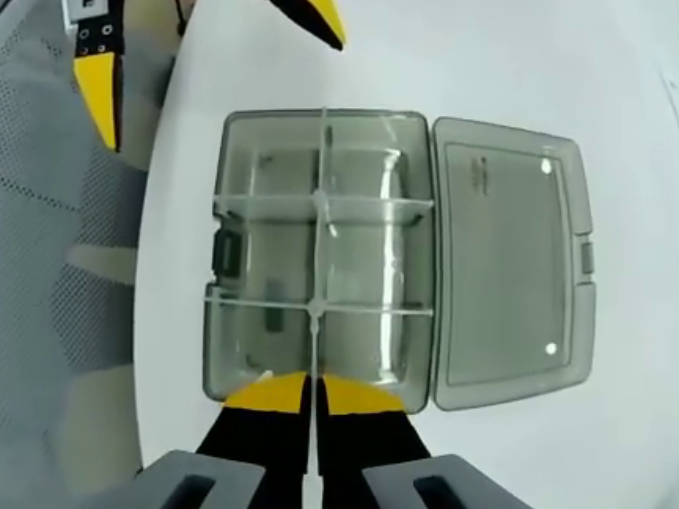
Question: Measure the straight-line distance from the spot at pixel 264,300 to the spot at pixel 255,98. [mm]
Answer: Approximately 147 mm.

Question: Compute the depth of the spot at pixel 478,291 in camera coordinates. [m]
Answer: Approximately 0.176 m.

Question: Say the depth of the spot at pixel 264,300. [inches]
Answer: Approximately 8.0 in.

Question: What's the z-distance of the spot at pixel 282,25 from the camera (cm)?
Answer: Approximately 23.0 cm.

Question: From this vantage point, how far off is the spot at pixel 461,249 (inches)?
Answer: Approximately 7.0 in.

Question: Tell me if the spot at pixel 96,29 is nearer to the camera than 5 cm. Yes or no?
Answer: No.

